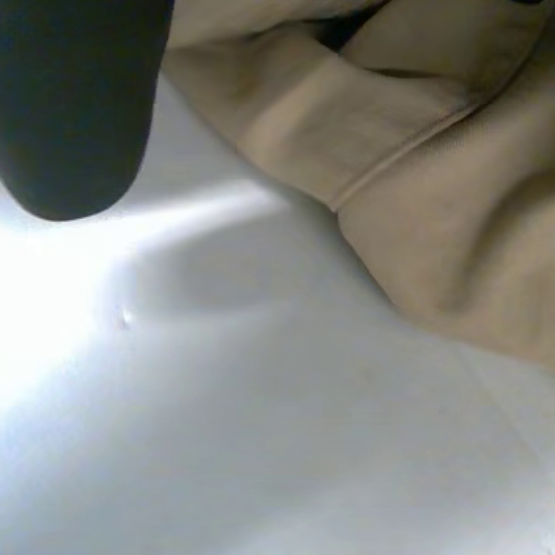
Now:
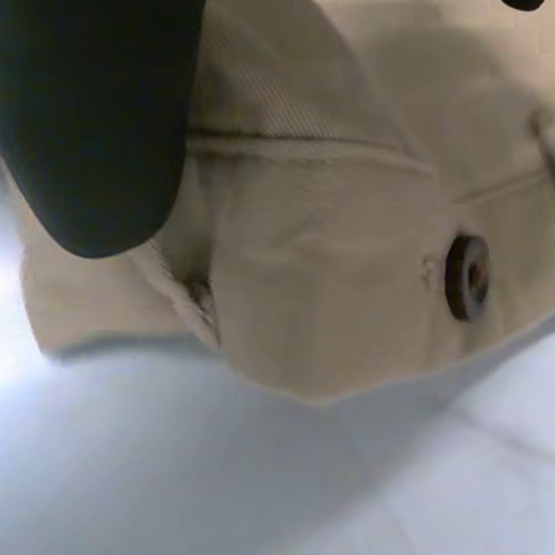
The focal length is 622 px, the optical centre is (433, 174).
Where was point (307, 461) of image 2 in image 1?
[459, 411]
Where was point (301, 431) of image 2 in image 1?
[451, 386]
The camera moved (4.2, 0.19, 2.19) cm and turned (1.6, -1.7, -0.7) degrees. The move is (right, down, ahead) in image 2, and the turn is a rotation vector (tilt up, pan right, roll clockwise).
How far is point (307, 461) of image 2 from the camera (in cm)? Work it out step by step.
In image 1: (459, 411)
Lens distortion: small
Without the rotation = (459, 411) rotated by (-1.6, 1.7, 0.7) degrees = (475, 432)
Shift in x = 475 − 307 = 168 px
Pixels from centre = 475 − 433 = 42 px
Depth = (focal length × move right − pixels from centre × move ahead) / shift = (622 × 4.2 − 42 × 2.19) / 168 = (2612.4 − 91.98) / 168 = 2520.42 / 168 = 15.0 cm
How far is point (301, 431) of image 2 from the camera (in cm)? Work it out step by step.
In image 1: (451, 386)
Lens distortion: small
Without the rotation = (451, 386) rotated by (-1.6, 1.7, 0.7) degrees = (467, 406)
Shift in x = 467 − 301 = 166 px
Pixels from centre = 467 − 433 = 34 px
Depth = (focal length × move right − pixels from centre × move ahead) / shift = (622 × 4.2 − 34 × 2.19) / 166 = (2612.4 − 74.46) / 166 = 2537.94 / 166 = 15.3 cm
